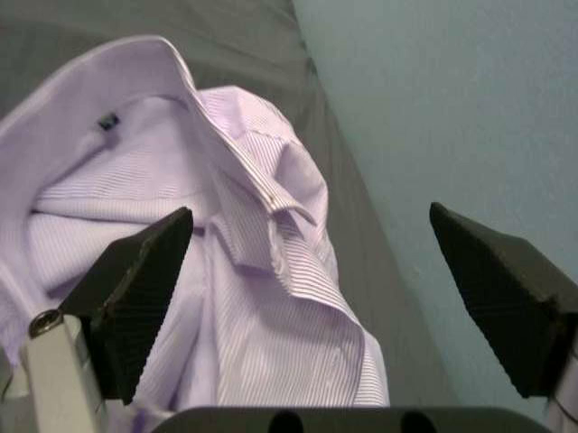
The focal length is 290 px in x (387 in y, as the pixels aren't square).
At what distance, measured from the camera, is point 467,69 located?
0.375 m

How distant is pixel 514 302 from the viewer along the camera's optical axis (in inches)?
2.99

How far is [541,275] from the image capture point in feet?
0.246

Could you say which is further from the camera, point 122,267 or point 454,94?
point 454,94

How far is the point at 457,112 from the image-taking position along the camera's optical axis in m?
0.386

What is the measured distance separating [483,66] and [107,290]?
1.430 feet

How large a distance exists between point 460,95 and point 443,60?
0.147 ft

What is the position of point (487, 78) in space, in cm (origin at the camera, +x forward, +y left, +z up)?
(35.7, -24.7, 13.0)

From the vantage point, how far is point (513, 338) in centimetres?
7.7

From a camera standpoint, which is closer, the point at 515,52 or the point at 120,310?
the point at 120,310

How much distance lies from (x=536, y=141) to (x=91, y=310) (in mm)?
415

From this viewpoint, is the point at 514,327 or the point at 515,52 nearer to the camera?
the point at 514,327

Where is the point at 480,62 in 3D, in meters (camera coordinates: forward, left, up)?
(0.362, -0.243, 0.146)

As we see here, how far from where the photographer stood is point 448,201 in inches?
15.58

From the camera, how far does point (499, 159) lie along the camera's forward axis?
1.141 ft

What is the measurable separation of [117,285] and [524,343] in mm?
105

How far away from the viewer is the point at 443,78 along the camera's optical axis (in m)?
0.399
